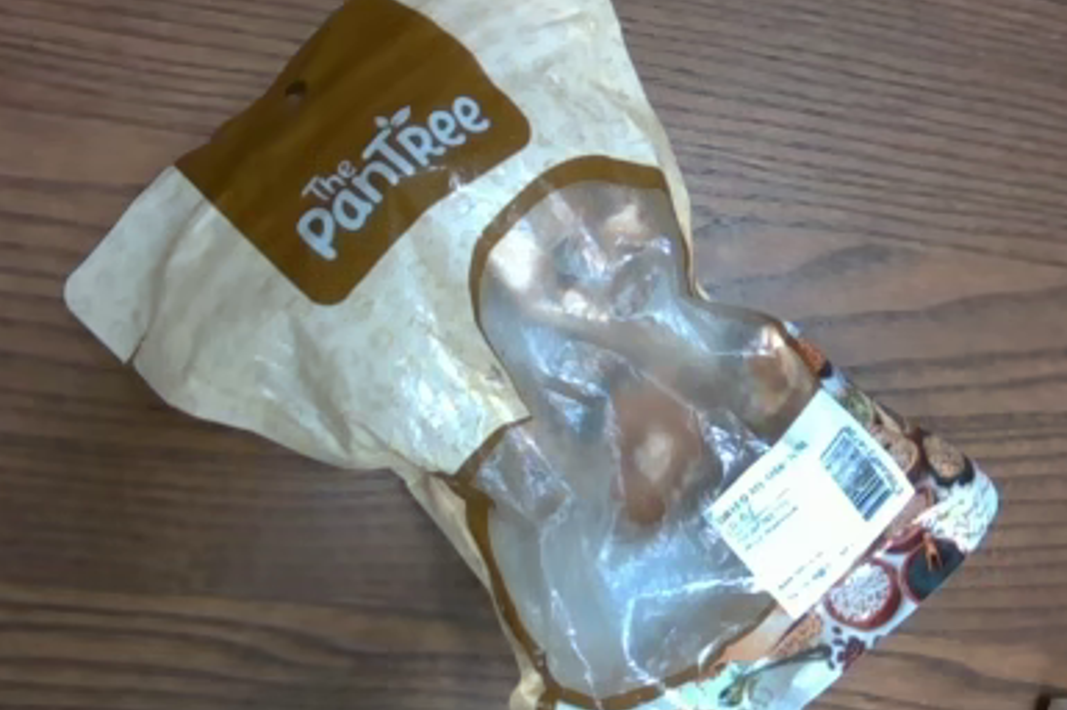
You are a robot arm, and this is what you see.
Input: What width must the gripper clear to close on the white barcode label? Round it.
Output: 5 centimetres
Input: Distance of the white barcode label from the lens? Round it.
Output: 23 centimetres
